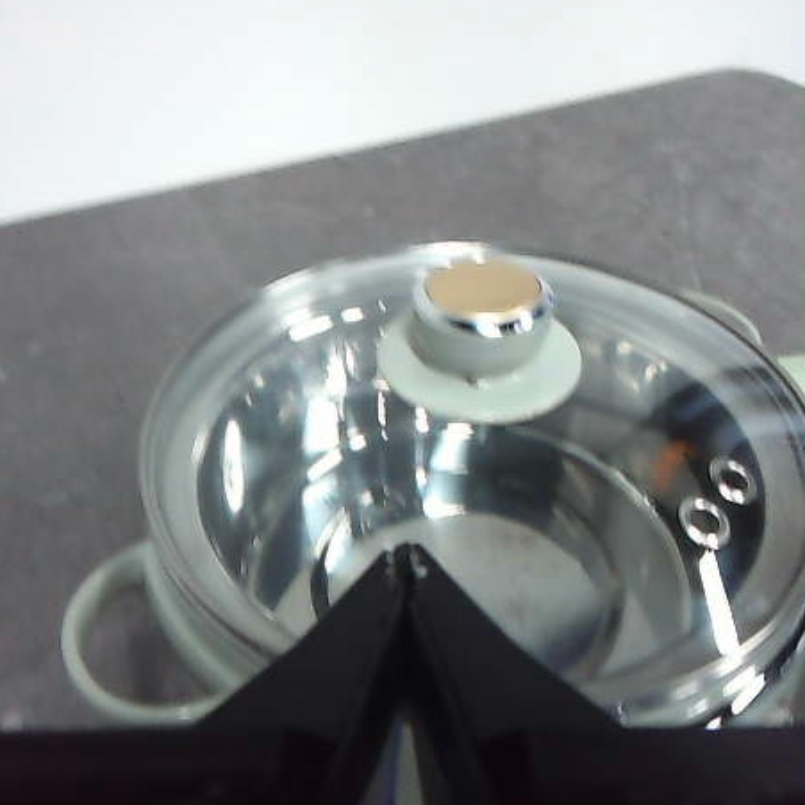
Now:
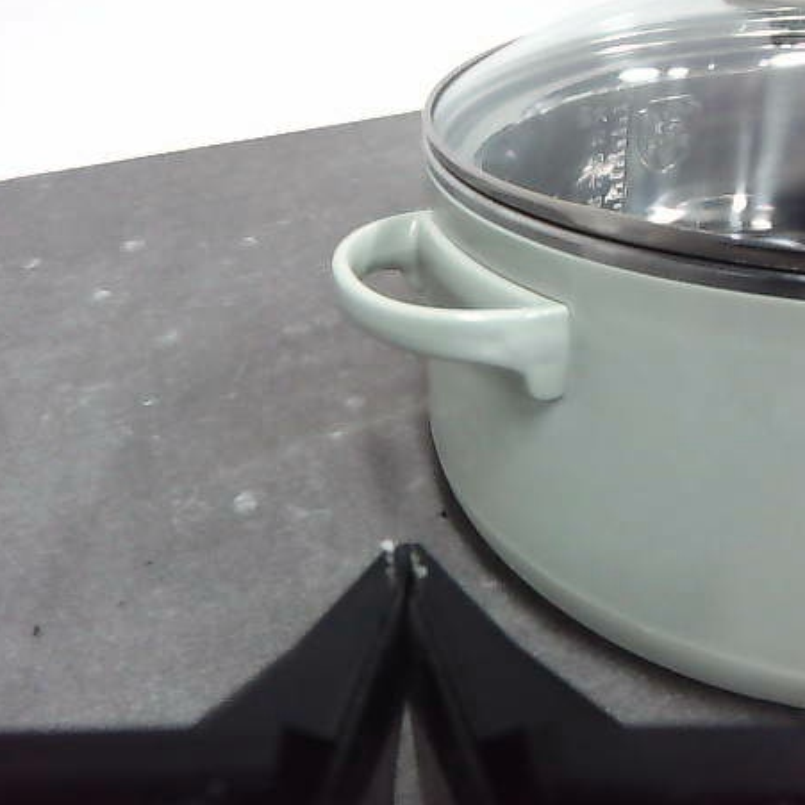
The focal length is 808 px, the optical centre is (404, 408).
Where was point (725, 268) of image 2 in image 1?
hidden
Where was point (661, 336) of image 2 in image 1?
hidden
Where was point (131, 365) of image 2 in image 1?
out of view
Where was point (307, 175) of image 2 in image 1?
[58, 283]
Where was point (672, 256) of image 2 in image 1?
hidden
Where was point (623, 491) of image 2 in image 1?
hidden
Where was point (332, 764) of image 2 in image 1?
on the gripper
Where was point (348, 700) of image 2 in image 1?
on the gripper
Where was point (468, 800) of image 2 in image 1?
on the gripper
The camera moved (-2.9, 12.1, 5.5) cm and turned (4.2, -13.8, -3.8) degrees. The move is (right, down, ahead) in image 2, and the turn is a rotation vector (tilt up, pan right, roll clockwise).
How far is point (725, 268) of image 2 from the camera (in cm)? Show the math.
Same point in image 1: hidden, so can't triangulate
Estimated depth ≈ 15.5 cm
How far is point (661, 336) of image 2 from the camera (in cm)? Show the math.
Same point in image 1: hidden, so can't triangulate
Estimated depth ≈ 17.0 cm
